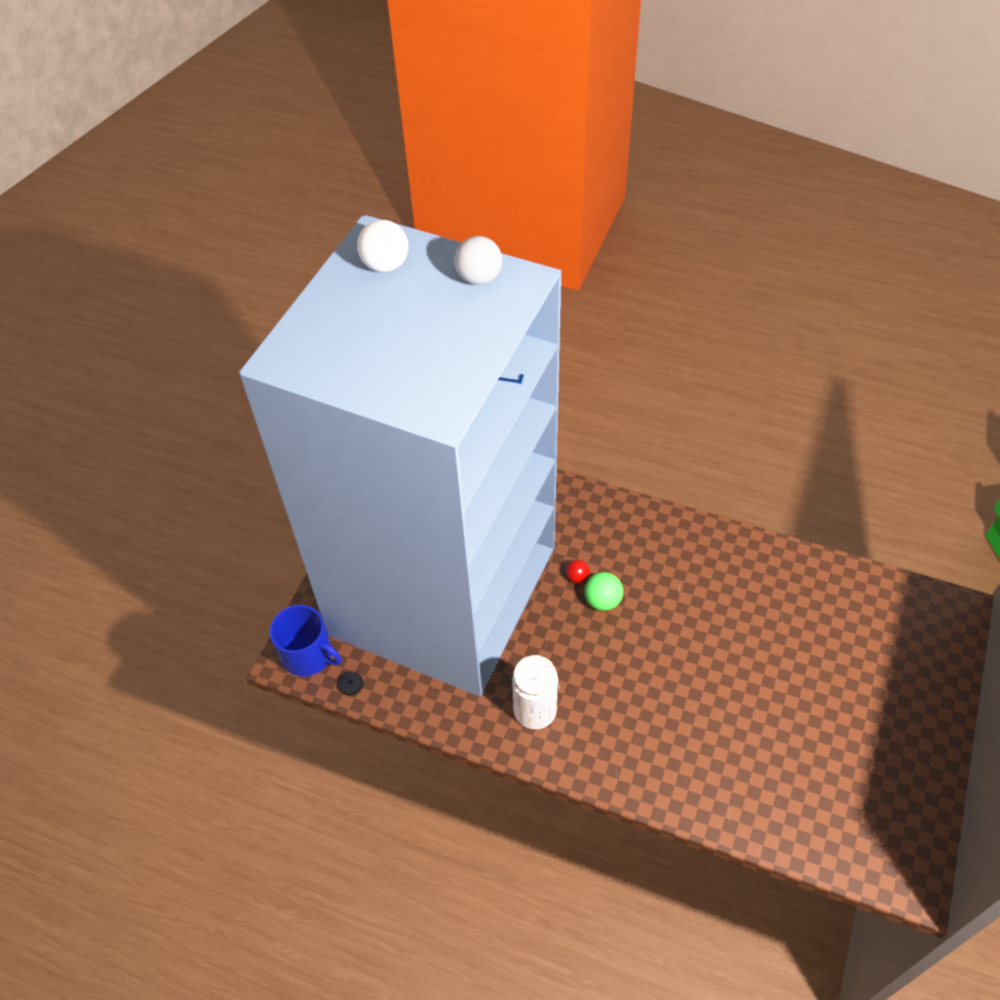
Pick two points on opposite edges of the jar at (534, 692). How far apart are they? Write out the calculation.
True size ~ 6.8 cm
Edges: (513, 692), (556, 692)
Size in the image = 556 - 513 = 43 px
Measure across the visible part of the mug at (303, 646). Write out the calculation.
True size ~ 12.2 cm
Edges: (286, 608), (316, 672)
Size in the image = sqrt((316 - 286)**2 + (672 - 608)**2) = 71 px
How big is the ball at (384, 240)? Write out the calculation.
True size ~ 6.5 cm
Edges: (371, 268), (393, 223)
Size in the image = sqrt((393 - 371)**2 + (268 - 223)**2) = 50 px
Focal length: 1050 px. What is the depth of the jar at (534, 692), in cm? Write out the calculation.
Depth = focal length * true size / size in the image = 1050 * 6.8 / 43 = 166.0 cm
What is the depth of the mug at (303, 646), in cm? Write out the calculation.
Depth = focal length * true size / size in the image = 1050 * 12.2 / 71 = 180.4 cm
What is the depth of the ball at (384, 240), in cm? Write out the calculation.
Depth = focal length * true size / size in the image = 1050 * 6.5 / 50 = 136.5 cm
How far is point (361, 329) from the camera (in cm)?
135.8
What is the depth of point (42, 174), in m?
3.826
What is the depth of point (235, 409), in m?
3.142
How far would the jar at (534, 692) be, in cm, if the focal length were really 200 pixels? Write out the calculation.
Depth = focal length * true size / size in the image = 200 * 6.8 / 43 = 31.6 cm
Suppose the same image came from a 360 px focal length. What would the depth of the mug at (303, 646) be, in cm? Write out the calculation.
Depth = focal length * true size / size in the image = 360 * 12.2 / 71 = 61.9 cm
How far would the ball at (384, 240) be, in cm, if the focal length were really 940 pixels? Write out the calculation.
Depth = focal length * true size / size in the image = 940 * 6.5 / 50 = 122.2 cm
